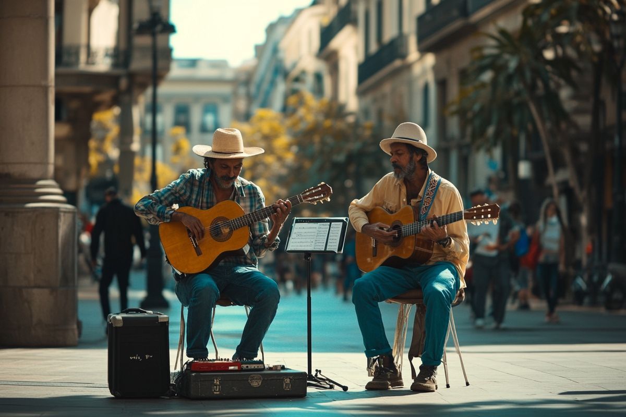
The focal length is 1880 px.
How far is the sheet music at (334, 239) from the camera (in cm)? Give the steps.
Opposite edges: (337, 222), (332, 251)
Real size ≈ 21.8 cm
Size in pixels = √((337 − 332)² + (251 − 222)²) = 29 px
Depth = focal length × real size / size in pixels = 1880 × 21.8 / 29 = 1413.2 cm
